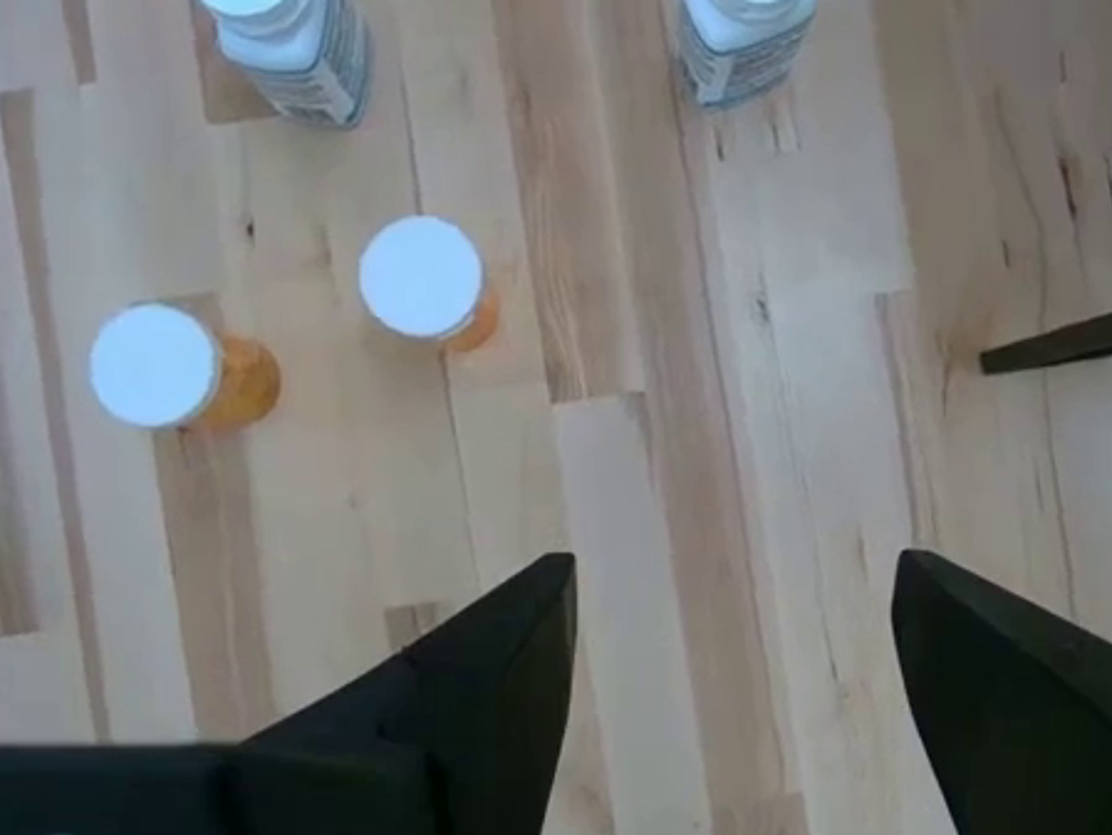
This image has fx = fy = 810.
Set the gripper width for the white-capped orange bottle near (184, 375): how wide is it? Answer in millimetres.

Approximately 41 mm.

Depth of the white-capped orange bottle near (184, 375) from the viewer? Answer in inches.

The white-capped orange bottle near (184, 375) sits about 11.5 in away.

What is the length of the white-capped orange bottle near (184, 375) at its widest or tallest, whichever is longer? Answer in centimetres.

I'd put the white-capped orange bottle near (184, 375) at 7.0 cm.

